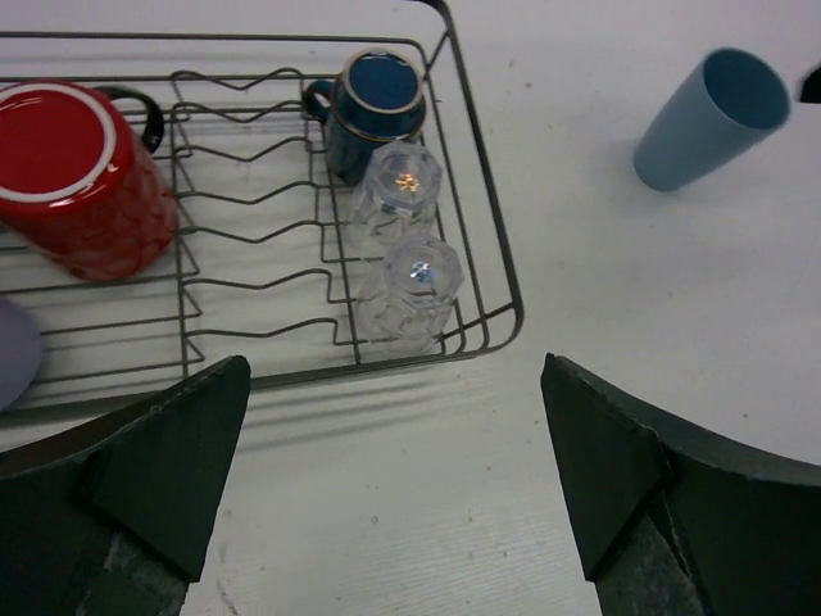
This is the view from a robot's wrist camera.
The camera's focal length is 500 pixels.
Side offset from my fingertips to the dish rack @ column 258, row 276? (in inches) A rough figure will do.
left 4 inches
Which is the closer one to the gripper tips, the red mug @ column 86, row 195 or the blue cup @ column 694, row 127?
the red mug
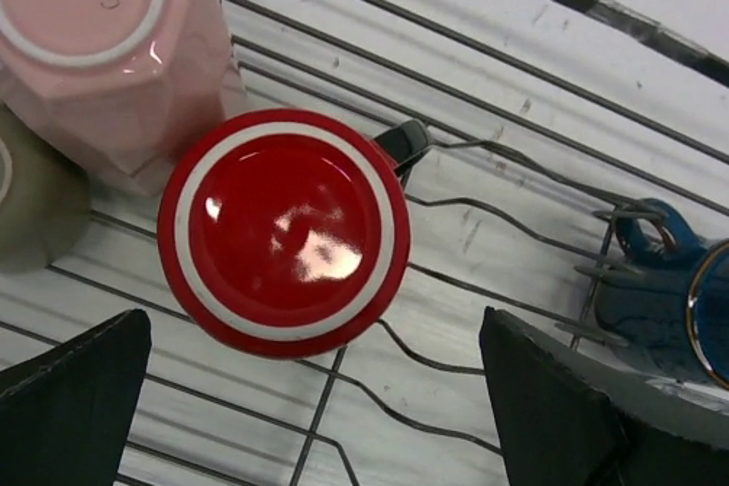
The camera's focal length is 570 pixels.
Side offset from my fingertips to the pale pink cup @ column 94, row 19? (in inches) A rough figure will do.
left 2 inches
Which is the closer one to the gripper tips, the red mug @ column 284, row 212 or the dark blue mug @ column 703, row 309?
the red mug
